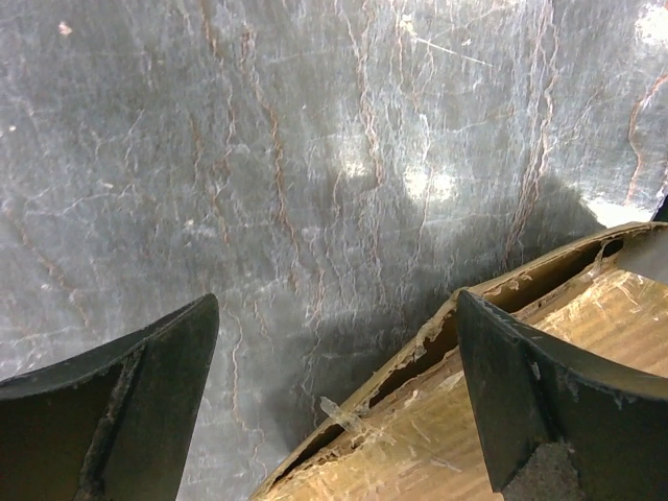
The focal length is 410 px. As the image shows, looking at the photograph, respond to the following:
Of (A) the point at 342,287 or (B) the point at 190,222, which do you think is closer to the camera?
(B) the point at 190,222

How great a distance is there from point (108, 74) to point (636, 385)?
147 mm

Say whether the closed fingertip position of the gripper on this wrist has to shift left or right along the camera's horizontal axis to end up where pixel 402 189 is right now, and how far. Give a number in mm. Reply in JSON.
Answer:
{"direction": "right", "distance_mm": 24}

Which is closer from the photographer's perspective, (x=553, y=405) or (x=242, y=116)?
(x=553, y=405)

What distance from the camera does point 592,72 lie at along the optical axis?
0.450ft

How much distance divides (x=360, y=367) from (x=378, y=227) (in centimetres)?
6.9

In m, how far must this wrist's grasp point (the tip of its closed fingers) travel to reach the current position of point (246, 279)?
0.035

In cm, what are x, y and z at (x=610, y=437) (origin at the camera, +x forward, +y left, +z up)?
(6.4, -4.3, -2.9)

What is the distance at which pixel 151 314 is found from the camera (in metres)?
0.156

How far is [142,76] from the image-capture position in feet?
0.390

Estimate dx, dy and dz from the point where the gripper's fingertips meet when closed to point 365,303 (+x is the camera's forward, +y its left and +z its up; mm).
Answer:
(18, -12, -2)

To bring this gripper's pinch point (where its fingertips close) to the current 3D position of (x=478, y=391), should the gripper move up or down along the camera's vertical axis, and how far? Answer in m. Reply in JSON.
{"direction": "down", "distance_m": 0.024}

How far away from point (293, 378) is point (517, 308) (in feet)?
0.324

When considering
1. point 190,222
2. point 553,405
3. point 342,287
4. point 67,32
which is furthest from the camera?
point 342,287

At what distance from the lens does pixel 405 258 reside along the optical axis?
0.160 m

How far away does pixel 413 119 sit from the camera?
0.136 metres

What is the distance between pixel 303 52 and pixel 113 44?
0.176 feet

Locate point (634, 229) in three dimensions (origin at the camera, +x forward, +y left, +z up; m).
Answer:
(0.164, -0.119, 0.009)

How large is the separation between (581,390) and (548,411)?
0.014 m

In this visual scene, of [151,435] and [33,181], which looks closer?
[151,435]

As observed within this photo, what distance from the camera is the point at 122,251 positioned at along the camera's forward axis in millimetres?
143

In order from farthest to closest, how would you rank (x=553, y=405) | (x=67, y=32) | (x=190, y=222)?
(x=190, y=222) > (x=67, y=32) > (x=553, y=405)

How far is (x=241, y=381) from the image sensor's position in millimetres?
177

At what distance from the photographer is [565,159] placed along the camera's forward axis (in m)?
0.150

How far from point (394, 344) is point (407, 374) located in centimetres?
1.8

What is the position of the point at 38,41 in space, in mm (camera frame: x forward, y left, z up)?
(112, 83, 58)

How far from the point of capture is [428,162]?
14.4 cm
